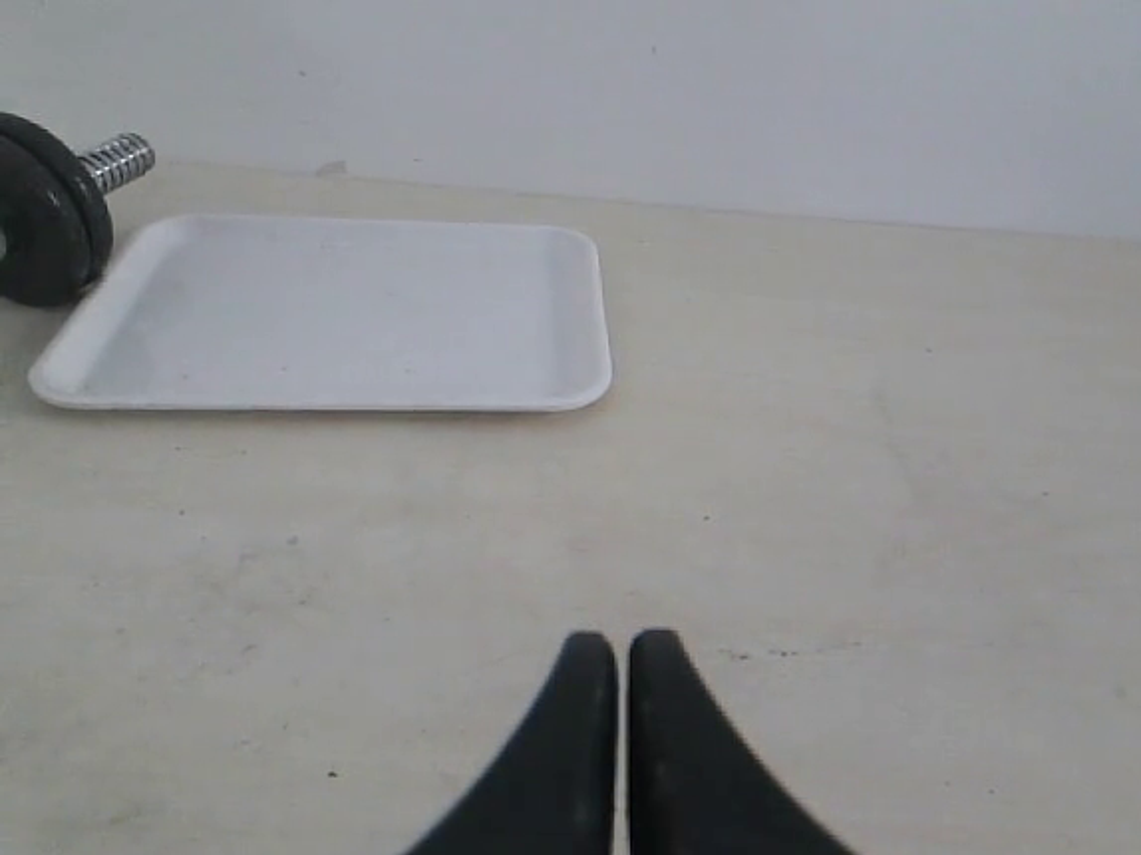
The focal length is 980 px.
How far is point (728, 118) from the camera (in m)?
0.64
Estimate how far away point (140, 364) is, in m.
0.47
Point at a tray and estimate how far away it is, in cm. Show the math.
Pixel: (328, 311)
Opposite edges: (72, 313), (605, 313)
Apparent size = 605 − 72 = 533 px
Physical size ≈ 26.5 cm
Distance = focal length × physical size ÷ apparent size = 980 × 26.5 ÷ 533 = 48.7 cm
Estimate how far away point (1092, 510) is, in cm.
43.1
